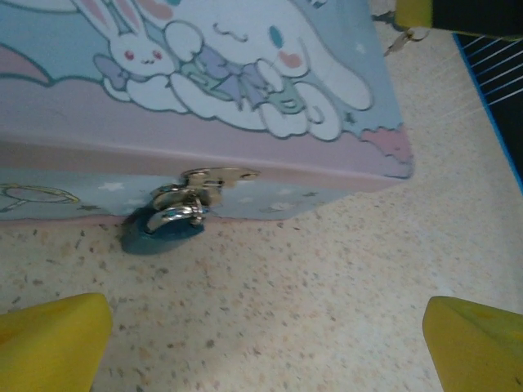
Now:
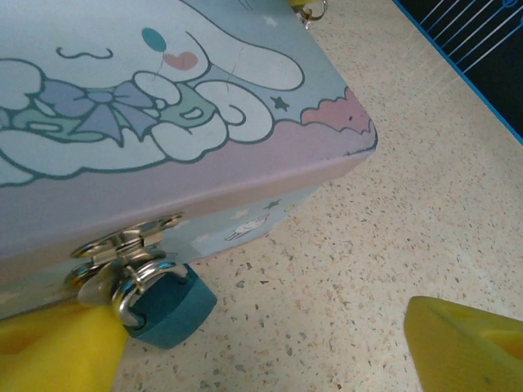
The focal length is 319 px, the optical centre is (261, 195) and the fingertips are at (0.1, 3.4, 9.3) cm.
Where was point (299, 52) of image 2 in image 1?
[374, 82]
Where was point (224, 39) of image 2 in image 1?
[323, 53]
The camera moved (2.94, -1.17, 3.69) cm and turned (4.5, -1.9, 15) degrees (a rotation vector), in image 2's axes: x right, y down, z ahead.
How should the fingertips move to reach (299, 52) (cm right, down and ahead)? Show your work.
Match in image 1: (374, 82)
Lens distortion: small
Corrected for the turn = (374, 82) rotated by (-4.5, 1.9, -15) degrees = (353, 82)
Disparity in x = 353 - 299 = 54 px
Pixels from centre = 353 - 261 = 92 px
Depth = (focal length * move right - pixels from centre * move ahead) / disparity = (319 * 2.94 - 92 * 3.69) / 54 = (937.86 - 339.48) / 54 = 598.38 / 54 = 11.1 cm
Right of the camera = (x - centre x) * depth / focal length = (299 - 261) * 11.1 / 319 = 1.3 cm
Down from the camera = (y - centre y) * depth / focal length = (52 - 195) * 11.1 / 319 = -5.0 cm
From the fingertips = (right, down, depth) - fingertips = (1.3, -5.0, 11.1) - (0.1, 3.4, 9.3) = (1.2, -8.4, 1.8) cm
Between the fingers? no
